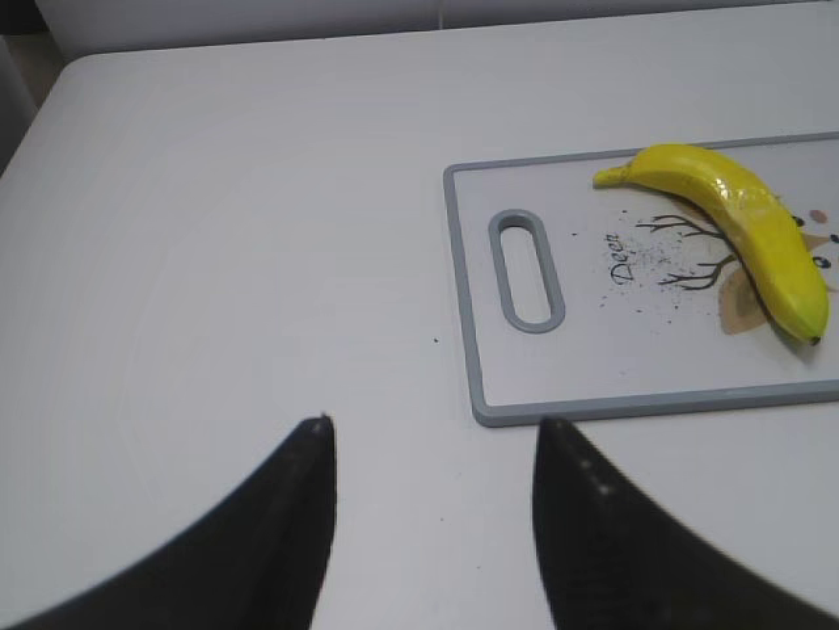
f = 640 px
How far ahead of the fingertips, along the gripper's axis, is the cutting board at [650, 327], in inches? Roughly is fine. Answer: Approximately 11 inches.
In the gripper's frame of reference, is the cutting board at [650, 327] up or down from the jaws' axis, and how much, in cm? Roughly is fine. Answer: 9 centimeters down.
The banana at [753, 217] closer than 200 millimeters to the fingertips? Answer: No.
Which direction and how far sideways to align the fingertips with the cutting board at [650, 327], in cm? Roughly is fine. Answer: 14 centimeters to the right.
